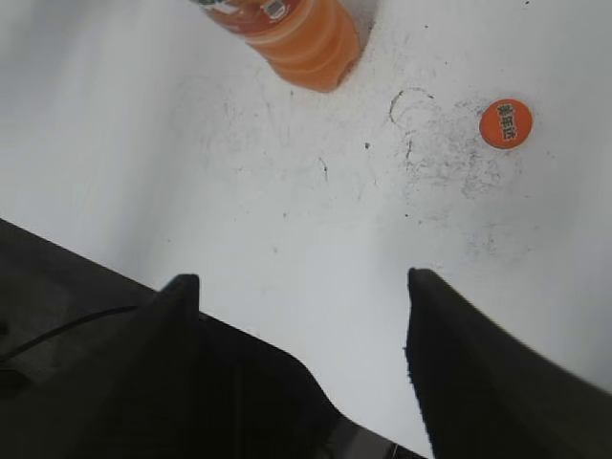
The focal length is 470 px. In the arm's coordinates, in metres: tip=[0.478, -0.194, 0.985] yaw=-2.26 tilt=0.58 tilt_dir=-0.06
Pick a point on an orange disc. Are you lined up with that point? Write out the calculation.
Orange disc: pixel (506, 123)
Spot straight below the gripper: (409, 259)
Gap right in the image ≈ 0.060 m
Gap up in the image ≈ 0.083 m
Image right, in the arm's axes = (cos(yaw), sin(yaw)) = (cos(-2.26), sin(-2.26)) = (-0.636, -0.772)
Image up, in the arm's axes = (-sin(yaw), cos(yaw)) = (0.772, -0.636)
Move = gap right × image right + gap up × image up = 0.060 × (-0.636, -0.772) + 0.083 × (0.772, -0.636) = (0.026, -0.099) m
Goal = tip + move = (0.478, -0.194) + (0.026, -0.099) = (0.504, -0.293) m
Length of the move = √(0.026² + (-0.099)²) = 0.102 m
Lined up (within 0.02 m)? 0.102 ≥ 0.02, so no
